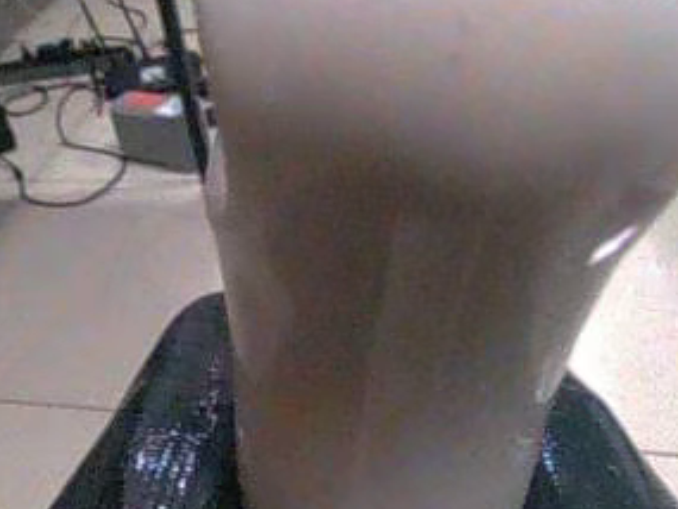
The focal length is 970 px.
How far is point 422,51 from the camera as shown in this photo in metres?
0.054

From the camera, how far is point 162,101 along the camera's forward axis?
1.478 metres

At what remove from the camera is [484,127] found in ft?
0.181

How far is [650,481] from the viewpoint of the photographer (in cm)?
7.4

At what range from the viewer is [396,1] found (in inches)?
2.13

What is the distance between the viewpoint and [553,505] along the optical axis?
2.74 inches

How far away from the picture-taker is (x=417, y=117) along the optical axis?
0.055 meters

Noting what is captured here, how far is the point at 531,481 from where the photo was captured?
72 millimetres

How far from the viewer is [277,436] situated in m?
0.059
